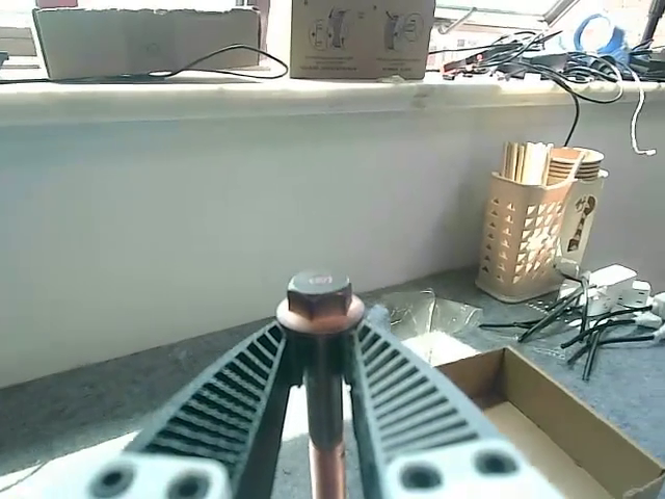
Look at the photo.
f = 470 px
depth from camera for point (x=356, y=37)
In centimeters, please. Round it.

53

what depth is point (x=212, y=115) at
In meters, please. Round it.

0.42

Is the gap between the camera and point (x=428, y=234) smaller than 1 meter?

yes

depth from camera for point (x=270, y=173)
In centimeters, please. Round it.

50

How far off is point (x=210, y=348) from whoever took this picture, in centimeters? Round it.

51

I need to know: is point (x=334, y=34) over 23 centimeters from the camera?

yes

